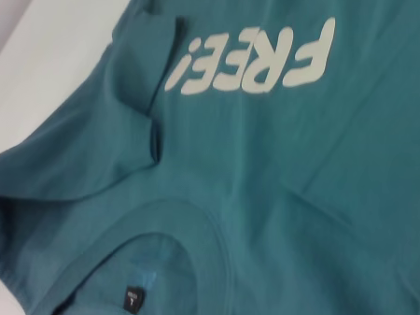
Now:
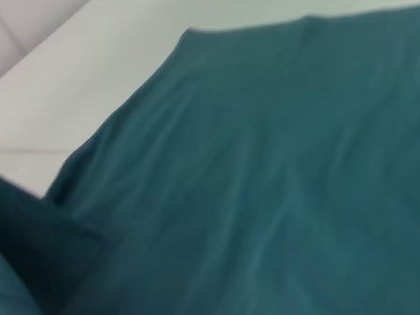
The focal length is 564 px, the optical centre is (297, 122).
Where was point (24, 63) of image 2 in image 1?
out of view
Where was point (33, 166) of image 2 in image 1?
out of view
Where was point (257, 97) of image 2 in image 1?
out of view
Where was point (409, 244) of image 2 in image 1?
out of view
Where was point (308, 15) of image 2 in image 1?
out of view
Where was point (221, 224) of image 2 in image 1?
out of view
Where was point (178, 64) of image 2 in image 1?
out of view
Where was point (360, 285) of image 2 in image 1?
out of view
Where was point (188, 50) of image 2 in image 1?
out of view
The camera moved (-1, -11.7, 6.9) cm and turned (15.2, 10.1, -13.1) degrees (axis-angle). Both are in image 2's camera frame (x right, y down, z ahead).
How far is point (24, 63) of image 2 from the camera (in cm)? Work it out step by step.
Same point in image 1: out of view, so can't triangulate
Depth ~ 89.1 cm
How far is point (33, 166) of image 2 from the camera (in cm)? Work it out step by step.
Same point in image 1: out of view, so can't triangulate
Depth ~ 60.7 cm
